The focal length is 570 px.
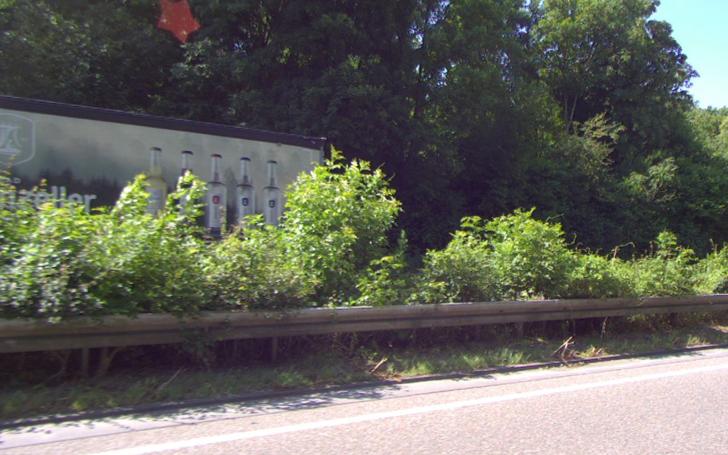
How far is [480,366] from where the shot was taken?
7135 millimetres

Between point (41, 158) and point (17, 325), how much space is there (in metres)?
7.72

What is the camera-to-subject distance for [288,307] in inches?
254

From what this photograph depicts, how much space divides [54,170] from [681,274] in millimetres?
12464

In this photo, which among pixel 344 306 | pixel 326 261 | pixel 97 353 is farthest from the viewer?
pixel 326 261

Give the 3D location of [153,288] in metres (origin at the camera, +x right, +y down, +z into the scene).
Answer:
(-2.13, 0.60, 5.84)

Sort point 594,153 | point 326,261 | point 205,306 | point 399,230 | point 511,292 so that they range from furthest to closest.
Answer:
point 594,153 → point 511,292 → point 399,230 → point 326,261 → point 205,306

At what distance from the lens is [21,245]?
581 cm

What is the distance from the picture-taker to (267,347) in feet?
22.6

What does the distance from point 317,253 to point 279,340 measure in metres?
1.21

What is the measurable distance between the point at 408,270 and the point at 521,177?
23867 mm

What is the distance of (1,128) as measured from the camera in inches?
457

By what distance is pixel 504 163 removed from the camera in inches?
1168

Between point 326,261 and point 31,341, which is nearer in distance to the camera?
point 31,341

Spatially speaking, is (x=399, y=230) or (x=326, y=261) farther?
(x=399, y=230)

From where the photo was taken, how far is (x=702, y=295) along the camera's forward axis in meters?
10.8

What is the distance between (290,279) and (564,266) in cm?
473

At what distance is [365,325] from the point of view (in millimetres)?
7034

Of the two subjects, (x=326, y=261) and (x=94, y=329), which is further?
(x=326, y=261)

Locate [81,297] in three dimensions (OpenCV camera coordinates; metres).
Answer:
(-2.73, 0.66, 5.60)

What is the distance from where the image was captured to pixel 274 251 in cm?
732

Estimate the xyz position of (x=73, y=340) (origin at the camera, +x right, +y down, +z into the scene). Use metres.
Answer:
(-2.76, 1.04, 5.49)

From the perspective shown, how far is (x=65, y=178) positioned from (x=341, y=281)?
25.1ft
